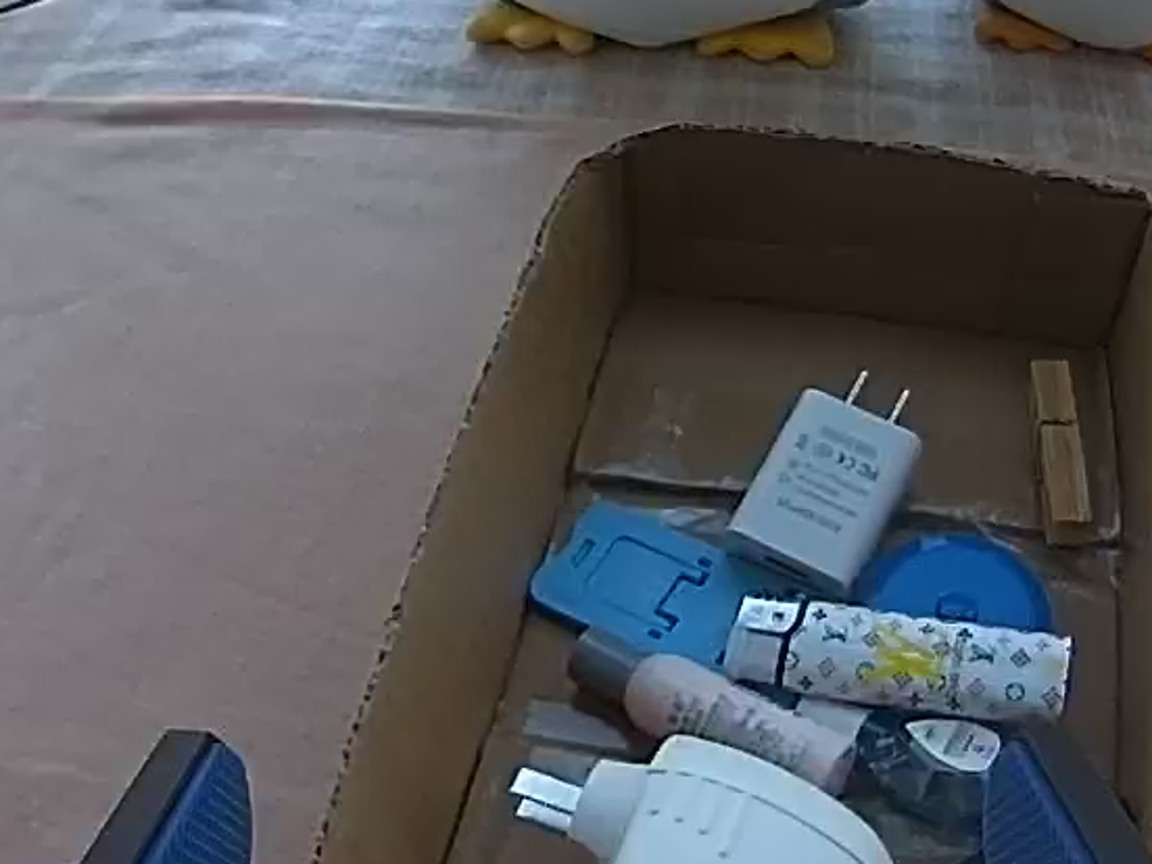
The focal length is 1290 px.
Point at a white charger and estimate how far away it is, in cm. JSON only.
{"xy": [829, 472], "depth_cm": 32.6}
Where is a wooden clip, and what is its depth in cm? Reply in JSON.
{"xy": [1067, 445], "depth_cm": 34.1}
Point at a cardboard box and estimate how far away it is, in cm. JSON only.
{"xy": [449, 535], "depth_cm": 28.7}
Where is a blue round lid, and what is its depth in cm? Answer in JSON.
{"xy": [948, 591], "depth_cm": 31.5}
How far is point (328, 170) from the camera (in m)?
0.47
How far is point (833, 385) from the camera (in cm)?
38.0
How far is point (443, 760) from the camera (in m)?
0.28
